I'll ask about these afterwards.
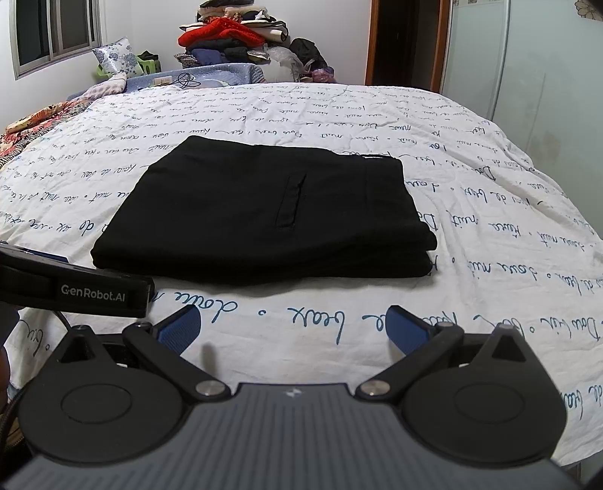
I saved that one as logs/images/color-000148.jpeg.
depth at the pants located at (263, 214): 22.7cm
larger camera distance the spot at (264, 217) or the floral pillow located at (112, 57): the floral pillow located at (112, 57)
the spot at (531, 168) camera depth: 34.2cm
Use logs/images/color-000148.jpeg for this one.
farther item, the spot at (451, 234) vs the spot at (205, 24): the spot at (205, 24)
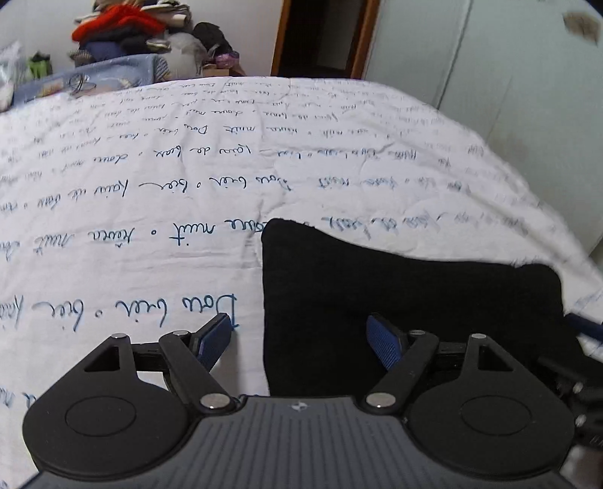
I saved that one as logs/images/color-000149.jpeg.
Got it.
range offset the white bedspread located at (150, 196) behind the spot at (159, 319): 7.5cm
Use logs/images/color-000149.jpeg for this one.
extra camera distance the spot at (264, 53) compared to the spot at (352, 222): 193.8cm
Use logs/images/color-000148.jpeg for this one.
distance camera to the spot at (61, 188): 32.1cm
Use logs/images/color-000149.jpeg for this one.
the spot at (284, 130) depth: 36.3cm
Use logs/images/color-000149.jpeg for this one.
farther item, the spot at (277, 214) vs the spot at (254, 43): the spot at (254, 43)
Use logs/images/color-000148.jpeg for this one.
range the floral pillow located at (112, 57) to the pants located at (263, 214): 291.2cm
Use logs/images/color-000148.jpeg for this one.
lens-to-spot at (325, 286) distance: 19.7cm
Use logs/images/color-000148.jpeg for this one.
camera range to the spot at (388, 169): 27.8cm
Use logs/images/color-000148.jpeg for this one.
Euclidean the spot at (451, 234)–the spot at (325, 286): 14.2cm
